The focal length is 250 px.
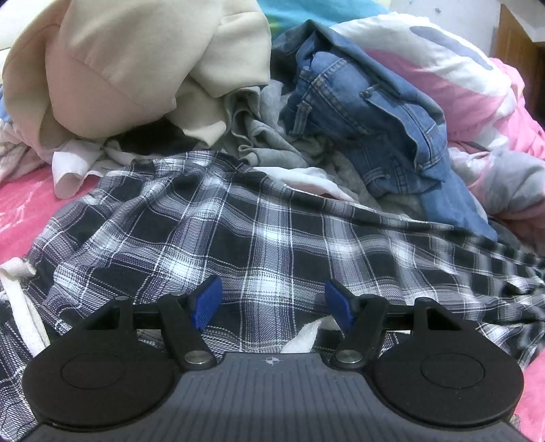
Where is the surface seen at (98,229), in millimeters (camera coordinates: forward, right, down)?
(136, -112, 4)

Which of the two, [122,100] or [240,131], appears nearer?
[122,100]

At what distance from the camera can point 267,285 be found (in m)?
0.154

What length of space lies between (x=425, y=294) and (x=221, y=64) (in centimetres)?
27.7

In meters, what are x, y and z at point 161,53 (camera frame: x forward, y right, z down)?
(0.157, -0.090, -0.137)

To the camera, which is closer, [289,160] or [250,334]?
[250,334]

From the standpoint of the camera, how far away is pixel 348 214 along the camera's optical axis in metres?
0.240

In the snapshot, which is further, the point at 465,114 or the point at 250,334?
the point at 465,114

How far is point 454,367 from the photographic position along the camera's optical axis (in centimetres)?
4.7

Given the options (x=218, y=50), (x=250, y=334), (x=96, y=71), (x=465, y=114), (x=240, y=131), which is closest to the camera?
(x=250, y=334)

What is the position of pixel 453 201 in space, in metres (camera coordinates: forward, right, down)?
(0.265, 0.226, -0.028)

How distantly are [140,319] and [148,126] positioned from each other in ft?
0.767

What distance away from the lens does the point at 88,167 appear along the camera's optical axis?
20.4 centimetres

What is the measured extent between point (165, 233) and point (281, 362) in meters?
0.126

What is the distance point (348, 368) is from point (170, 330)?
5.5 centimetres

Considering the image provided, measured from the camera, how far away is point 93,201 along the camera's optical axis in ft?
0.494

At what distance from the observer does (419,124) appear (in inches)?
9.08

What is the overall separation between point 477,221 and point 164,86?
0.392 metres

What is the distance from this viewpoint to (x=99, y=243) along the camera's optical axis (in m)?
0.131

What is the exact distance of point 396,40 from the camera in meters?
0.265

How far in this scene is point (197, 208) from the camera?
18.5cm

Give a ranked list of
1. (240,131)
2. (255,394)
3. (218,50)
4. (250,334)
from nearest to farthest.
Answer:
1. (255,394)
2. (250,334)
3. (218,50)
4. (240,131)

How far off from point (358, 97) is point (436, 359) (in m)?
0.251
